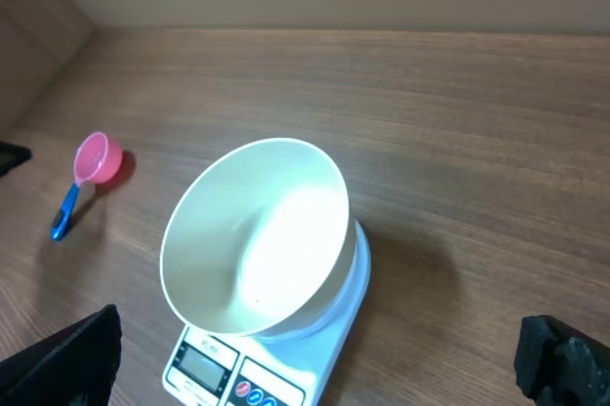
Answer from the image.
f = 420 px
With the camera turning leftward, would whatever is at the centre of the current view leave the shot earlier or later than the display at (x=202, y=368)?
=> earlier
If the gripper moved a little to the right in this view, would it get closer to the display?
=> no
